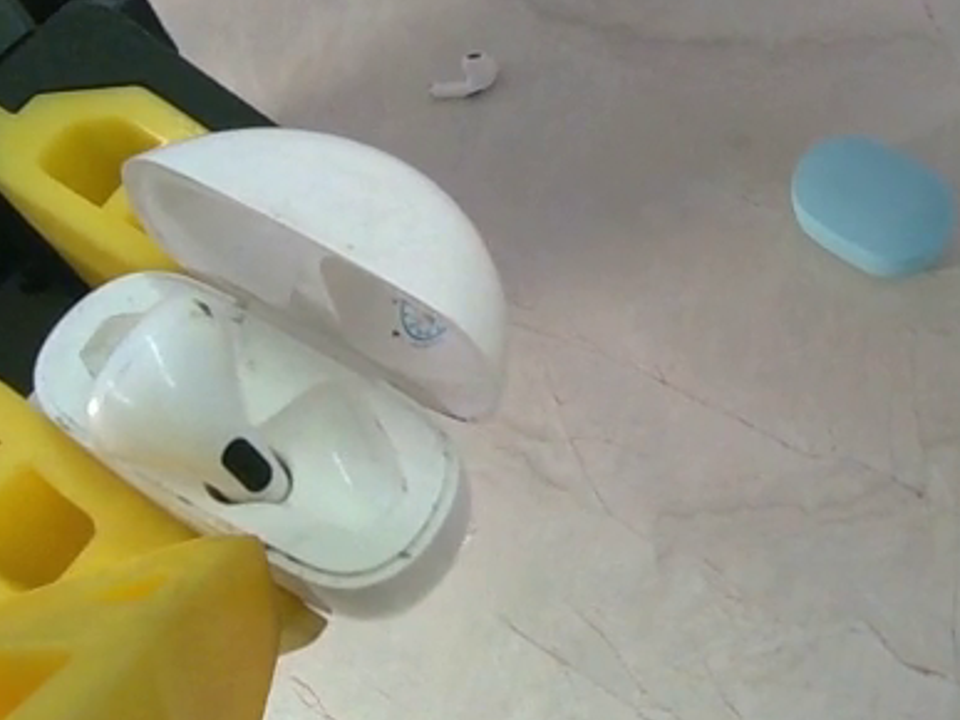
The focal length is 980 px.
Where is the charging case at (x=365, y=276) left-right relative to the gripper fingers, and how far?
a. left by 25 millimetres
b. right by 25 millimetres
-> a
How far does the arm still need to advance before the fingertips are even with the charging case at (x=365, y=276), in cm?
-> 1.3 centimetres.
